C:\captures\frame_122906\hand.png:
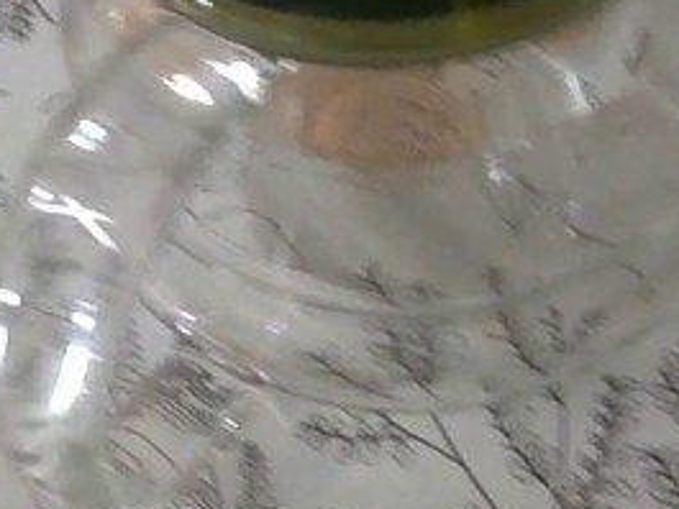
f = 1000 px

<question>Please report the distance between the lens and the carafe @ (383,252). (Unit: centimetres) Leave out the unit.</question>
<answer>17.0</answer>
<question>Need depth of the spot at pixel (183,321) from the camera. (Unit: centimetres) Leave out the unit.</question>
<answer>16.7</answer>
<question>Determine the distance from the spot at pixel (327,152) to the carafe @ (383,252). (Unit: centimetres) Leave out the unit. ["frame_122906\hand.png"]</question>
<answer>2.1</answer>
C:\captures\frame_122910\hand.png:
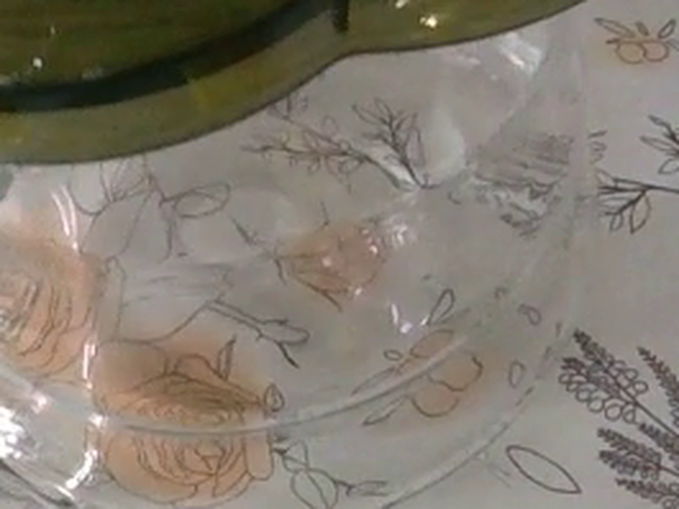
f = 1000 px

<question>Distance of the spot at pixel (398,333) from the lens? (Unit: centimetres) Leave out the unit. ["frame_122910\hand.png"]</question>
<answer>16.3</answer>
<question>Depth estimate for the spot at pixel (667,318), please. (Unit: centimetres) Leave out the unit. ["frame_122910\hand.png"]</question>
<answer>16.5</answer>
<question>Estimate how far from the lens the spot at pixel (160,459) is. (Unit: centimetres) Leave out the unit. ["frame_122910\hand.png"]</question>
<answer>15.3</answer>
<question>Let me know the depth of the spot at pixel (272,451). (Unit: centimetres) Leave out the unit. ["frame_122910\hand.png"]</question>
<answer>15.3</answer>
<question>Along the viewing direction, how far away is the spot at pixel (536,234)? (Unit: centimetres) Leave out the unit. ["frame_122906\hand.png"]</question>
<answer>17.0</answer>
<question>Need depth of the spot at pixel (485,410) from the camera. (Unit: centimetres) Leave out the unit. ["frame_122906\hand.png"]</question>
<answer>15.9</answer>
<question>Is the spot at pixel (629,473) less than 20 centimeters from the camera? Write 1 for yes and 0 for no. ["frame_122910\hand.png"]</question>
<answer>1</answer>
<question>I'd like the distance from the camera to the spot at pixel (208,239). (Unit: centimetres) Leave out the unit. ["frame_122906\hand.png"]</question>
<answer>17.2</answer>
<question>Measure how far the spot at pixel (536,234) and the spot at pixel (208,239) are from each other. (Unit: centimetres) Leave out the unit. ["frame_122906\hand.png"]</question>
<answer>5.4</answer>
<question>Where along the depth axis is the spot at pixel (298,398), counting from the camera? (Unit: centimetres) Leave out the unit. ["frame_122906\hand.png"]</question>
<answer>16.1</answer>
